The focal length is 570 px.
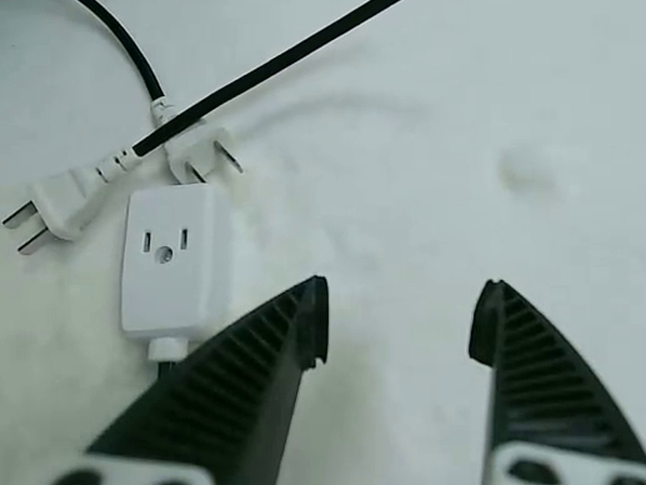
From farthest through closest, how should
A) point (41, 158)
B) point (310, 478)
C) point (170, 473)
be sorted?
point (41, 158) > point (310, 478) > point (170, 473)

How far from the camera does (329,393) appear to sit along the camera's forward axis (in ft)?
0.58

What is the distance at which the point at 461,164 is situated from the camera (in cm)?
19.4

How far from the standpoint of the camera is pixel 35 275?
0.20m

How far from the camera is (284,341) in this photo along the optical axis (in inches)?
4.50

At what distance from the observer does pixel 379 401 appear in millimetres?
173

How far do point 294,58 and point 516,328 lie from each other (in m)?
0.13

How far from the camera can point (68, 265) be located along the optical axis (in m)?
0.20

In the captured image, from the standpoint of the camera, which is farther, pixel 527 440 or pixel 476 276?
pixel 476 276

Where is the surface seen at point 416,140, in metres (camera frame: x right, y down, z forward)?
(0.033, -0.036, 0.200)

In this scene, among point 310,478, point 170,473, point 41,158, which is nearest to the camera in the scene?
point 170,473

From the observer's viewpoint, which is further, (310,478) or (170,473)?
(310,478)

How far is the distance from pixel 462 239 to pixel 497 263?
1.3cm

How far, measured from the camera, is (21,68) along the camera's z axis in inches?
9.27

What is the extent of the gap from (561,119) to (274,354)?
0.462ft

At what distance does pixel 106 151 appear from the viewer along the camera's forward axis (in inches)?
8.51

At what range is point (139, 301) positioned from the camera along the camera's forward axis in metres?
0.17

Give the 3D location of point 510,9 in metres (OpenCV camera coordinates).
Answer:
(0.072, -0.089, 0.212)

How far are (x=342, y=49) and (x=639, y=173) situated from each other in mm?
115

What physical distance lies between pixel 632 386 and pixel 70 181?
0.624ft

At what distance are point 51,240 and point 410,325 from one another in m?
0.13

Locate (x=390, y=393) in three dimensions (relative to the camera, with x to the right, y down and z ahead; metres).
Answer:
(0.021, 0.046, 0.173)

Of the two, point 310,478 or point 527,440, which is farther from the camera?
point 310,478
